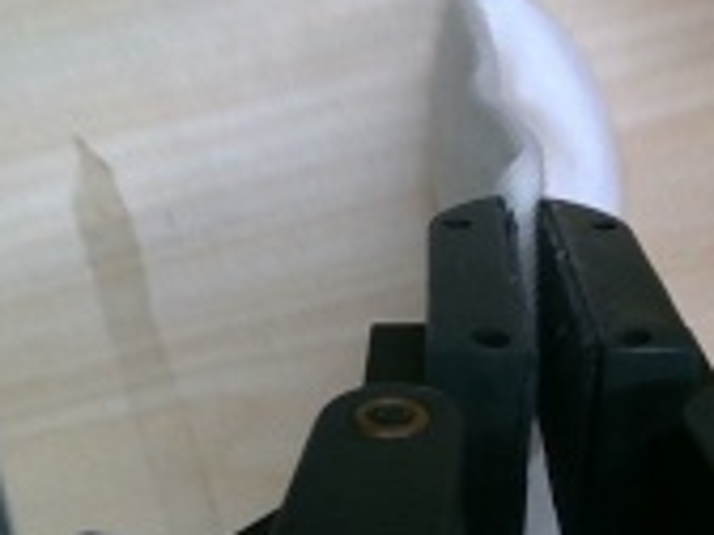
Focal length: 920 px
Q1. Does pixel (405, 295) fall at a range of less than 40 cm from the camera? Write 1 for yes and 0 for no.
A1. 1

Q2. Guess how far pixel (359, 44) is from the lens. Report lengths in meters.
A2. 0.193 m

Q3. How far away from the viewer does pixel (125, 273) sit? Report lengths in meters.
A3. 0.186 m

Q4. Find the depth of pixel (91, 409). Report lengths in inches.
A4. 7.2 in

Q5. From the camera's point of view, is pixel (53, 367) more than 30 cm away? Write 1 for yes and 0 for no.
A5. 0

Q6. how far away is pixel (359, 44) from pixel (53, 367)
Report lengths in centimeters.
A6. 8.9 cm

